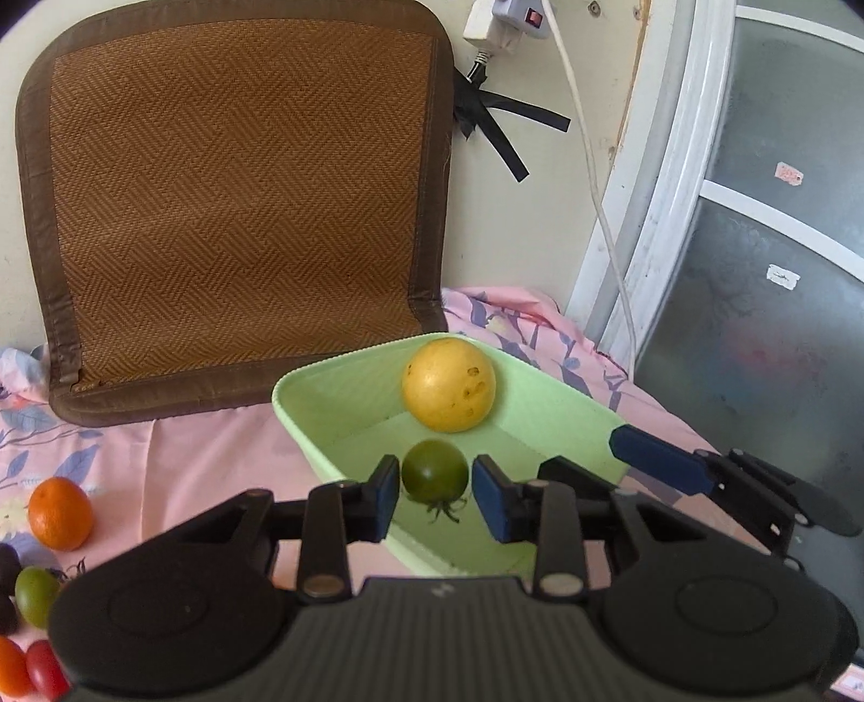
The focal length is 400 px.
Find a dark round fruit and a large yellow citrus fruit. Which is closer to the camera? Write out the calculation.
Dark round fruit: at (433, 466), depth ≈ 14.8 cm
Large yellow citrus fruit: at (448, 381), depth ≈ 25.6 cm
Compare the depths: 14.8 < 25.6
Closer: dark round fruit
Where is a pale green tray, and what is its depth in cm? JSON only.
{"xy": [340, 408], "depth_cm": 25.4}
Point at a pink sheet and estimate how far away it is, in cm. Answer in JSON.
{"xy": [148, 476], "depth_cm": 18.5}
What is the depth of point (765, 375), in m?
0.36
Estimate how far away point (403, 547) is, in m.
0.14
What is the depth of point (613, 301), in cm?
53.6
